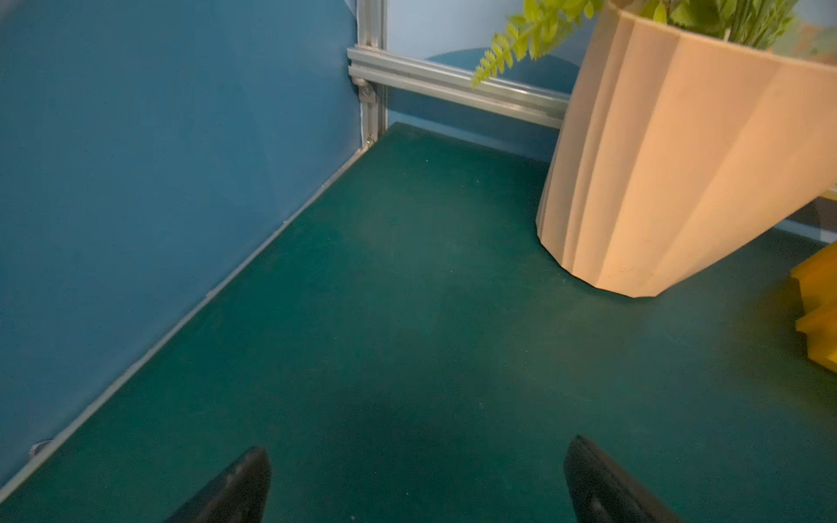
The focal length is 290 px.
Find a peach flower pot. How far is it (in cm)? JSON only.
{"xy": [679, 158], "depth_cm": 18.4}
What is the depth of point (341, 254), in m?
0.293
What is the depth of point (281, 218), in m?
0.357
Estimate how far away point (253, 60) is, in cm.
26.5
